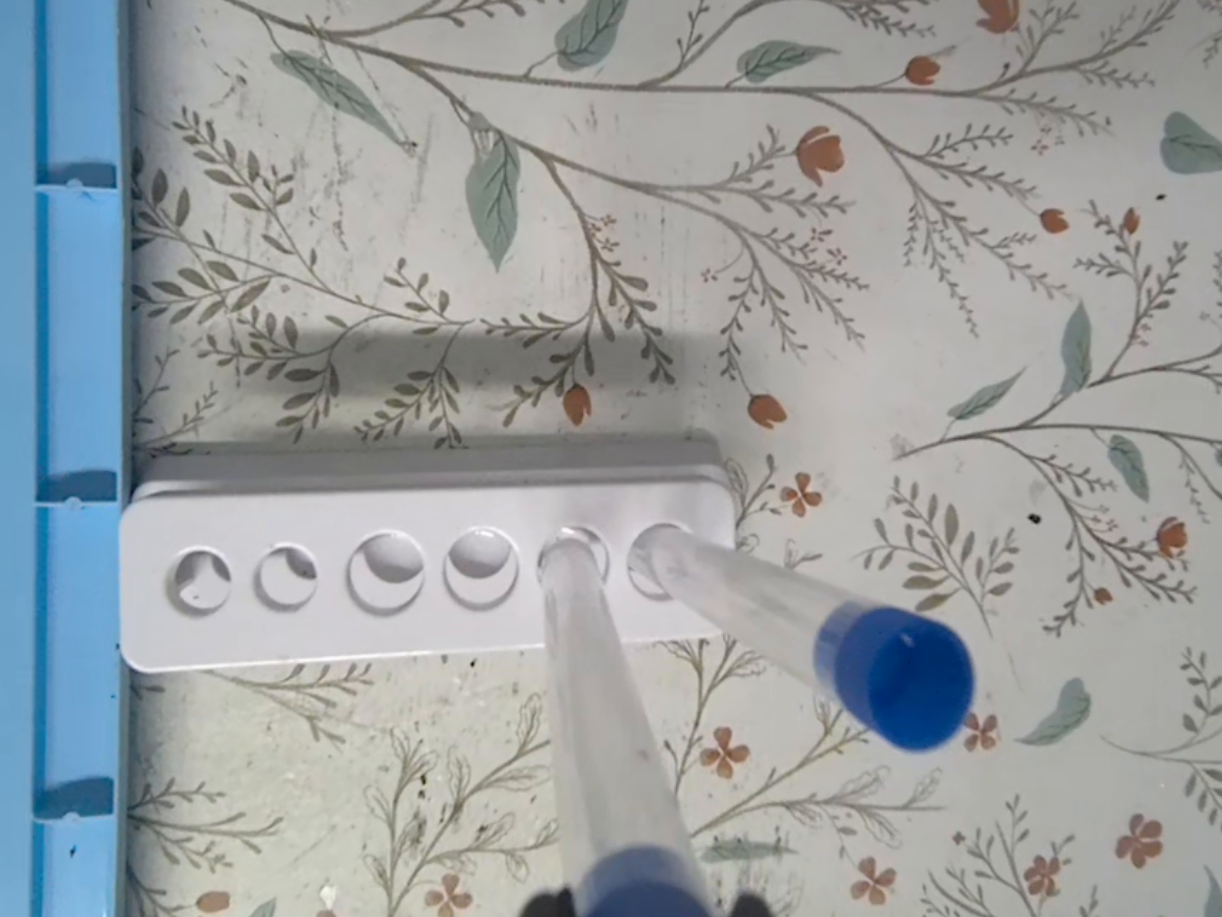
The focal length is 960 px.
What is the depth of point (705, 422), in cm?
28.5
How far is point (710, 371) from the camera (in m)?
0.28
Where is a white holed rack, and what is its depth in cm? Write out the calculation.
Location: (427, 642)
Endpoints: (120, 563), (735, 526)
Apparent span = sqrt((735 - 120)^2 + (563 - 526)^2) = 616 px
True span: about 13.9 cm
Depth = focal length * true span / apparent span = 960 * 13.9 / 616 = 21.7 cm
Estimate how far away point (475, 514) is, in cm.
22.5
